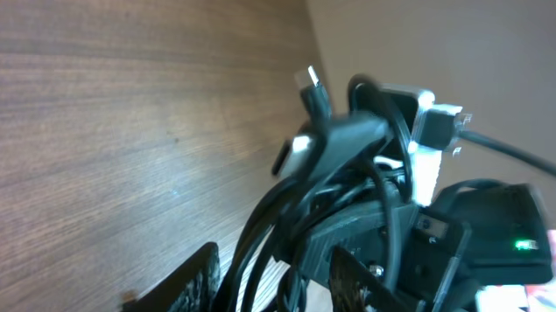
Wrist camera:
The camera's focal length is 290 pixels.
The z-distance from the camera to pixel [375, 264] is 6.0 in.
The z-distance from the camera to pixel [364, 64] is 29.5 in.
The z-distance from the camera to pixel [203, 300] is 3.0 in.
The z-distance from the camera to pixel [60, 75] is 9.9 in.
